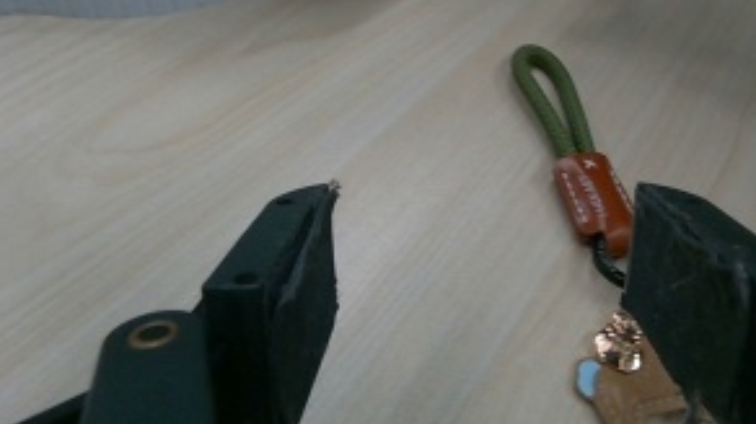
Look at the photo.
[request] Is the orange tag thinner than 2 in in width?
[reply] yes
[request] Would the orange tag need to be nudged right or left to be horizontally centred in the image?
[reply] left
